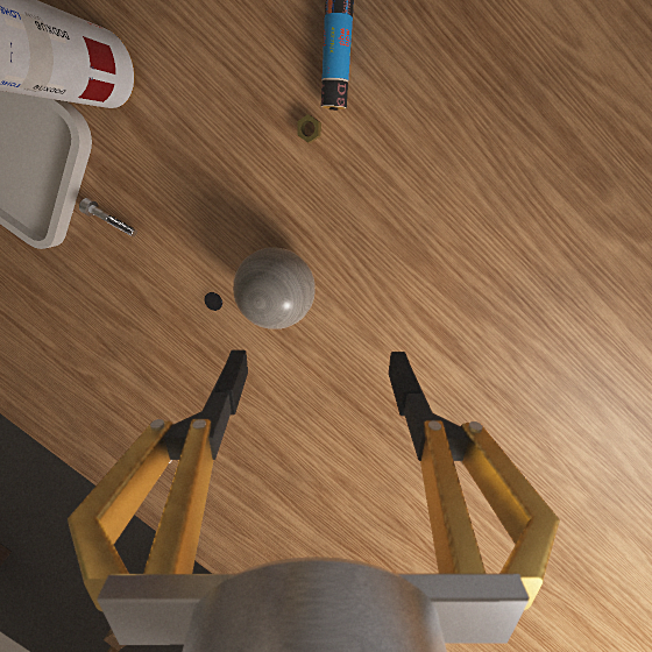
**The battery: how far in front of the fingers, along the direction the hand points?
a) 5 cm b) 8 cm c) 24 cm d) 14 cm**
d)

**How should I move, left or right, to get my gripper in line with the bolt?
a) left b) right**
a)

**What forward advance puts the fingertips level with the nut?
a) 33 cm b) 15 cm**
b)

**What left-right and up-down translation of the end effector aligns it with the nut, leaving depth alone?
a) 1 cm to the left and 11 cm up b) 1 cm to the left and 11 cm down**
a)

